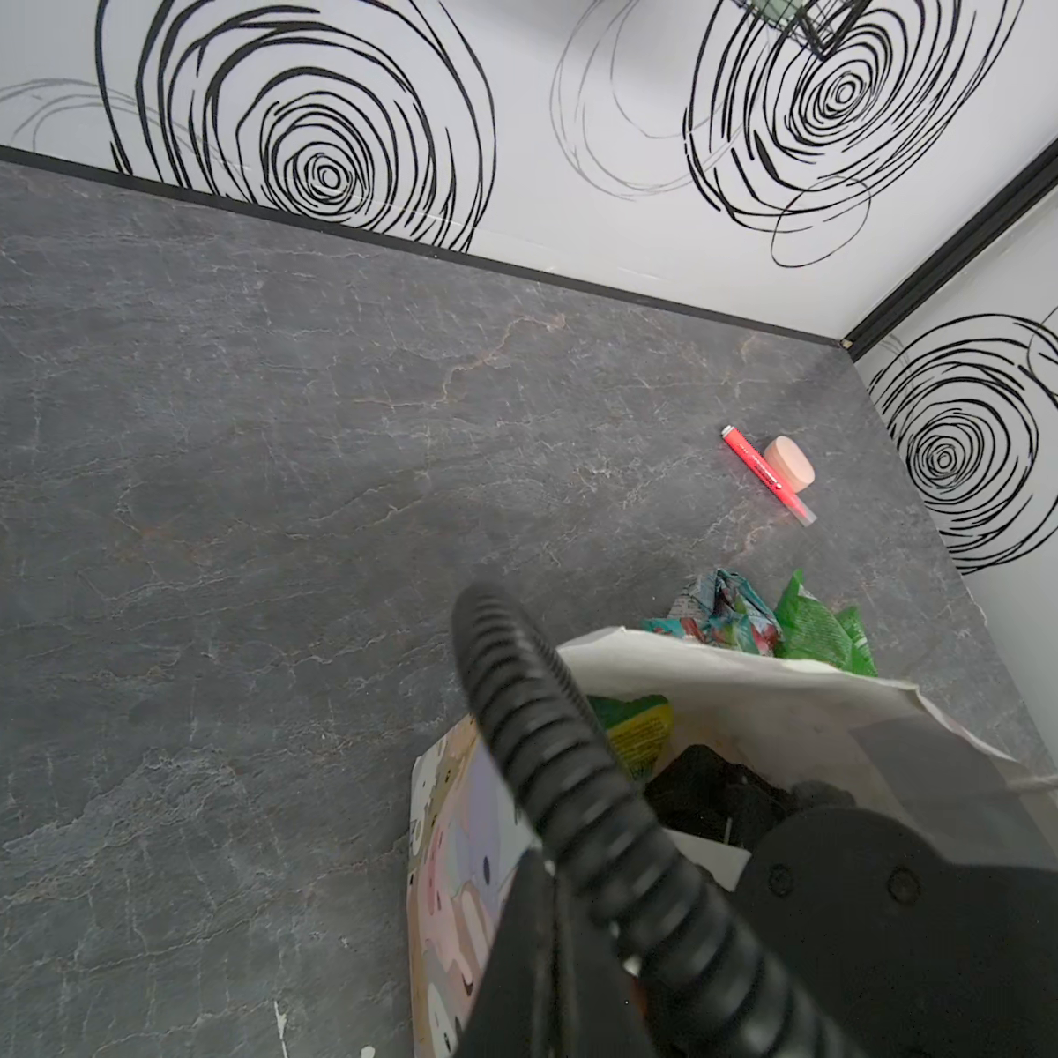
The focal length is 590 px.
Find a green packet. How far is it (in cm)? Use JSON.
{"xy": [816, 633], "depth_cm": 48.1}
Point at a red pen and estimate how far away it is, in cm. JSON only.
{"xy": [733, 435], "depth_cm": 64.3}
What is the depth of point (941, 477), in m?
0.812
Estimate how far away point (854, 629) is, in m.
0.497
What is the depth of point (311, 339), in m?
0.473
